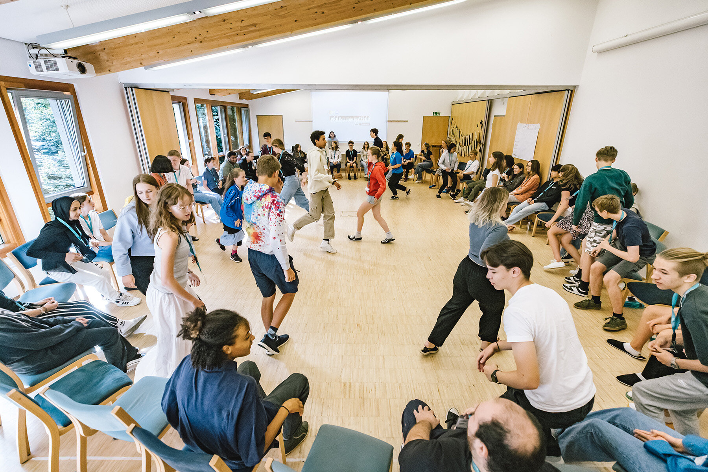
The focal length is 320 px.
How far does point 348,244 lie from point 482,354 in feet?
12.5

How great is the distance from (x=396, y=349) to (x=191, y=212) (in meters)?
2.15

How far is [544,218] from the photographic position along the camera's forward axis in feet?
18.7

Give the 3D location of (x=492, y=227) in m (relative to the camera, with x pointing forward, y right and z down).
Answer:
(2.46, 1.07, -0.06)

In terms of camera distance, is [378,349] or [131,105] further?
[131,105]

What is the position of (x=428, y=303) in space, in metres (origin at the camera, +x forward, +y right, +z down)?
(3.85, 0.89, 0.81)

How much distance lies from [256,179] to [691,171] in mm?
6845

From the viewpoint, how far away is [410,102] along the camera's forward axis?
1282 centimetres

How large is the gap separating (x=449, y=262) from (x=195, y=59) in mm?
5737

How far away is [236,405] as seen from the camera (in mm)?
1292

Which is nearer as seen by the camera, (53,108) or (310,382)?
(310,382)

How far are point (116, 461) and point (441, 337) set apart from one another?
96.7 inches

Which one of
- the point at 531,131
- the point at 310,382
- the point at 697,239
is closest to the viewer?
the point at 310,382

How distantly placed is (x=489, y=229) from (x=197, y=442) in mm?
2240

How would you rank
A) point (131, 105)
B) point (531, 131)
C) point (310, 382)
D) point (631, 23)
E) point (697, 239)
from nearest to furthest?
point (310, 382) < point (697, 239) < point (631, 23) < point (131, 105) < point (531, 131)

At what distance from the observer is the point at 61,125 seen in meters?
5.07

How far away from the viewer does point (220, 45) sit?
4.91 meters

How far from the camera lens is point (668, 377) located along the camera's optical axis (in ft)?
6.49

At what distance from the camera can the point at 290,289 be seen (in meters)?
2.86

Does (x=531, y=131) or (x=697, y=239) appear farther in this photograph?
(x=531, y=131)

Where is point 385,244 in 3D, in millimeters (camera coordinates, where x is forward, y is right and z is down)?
(5668, 561, 157)

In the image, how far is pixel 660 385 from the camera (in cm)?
196

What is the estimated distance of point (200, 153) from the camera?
10.6 meters
